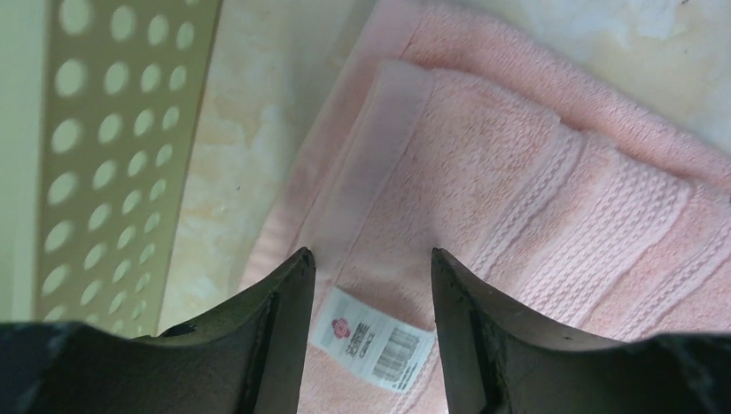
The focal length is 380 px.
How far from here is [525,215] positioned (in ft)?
0.474

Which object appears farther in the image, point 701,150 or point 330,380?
point 330,380

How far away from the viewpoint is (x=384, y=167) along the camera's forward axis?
147 mm

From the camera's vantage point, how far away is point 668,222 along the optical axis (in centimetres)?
14.1

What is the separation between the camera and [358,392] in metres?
0.175

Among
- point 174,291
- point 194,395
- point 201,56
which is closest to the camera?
point 194,395

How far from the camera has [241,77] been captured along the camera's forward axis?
16.1 cm

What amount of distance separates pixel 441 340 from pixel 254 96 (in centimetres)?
12.2

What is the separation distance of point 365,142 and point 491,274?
72 millimetres

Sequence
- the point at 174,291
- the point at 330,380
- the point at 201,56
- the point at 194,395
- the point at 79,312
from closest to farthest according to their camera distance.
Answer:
1. the point at 194,395
2. the point at 79,312
3. the point at 201,56
4. the point at 330,380
5. the point at 174,291

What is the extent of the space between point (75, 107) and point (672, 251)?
0.201 metres

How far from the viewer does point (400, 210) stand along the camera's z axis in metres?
0.150

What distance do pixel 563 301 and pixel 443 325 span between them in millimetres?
61

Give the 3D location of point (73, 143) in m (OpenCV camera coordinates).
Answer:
(-0.076, -0.017, 0.100)

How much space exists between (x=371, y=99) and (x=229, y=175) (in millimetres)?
76

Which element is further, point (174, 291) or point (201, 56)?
point (174, 291)

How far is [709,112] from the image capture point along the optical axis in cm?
14.0

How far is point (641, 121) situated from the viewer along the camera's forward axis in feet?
0.462

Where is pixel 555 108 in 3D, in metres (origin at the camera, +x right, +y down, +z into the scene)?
(0.071, -0.037, 0.142)

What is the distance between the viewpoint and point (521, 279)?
0.151 meters

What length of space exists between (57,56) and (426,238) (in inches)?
4.86

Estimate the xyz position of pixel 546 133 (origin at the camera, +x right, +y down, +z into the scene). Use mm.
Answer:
(66, -27, 138)
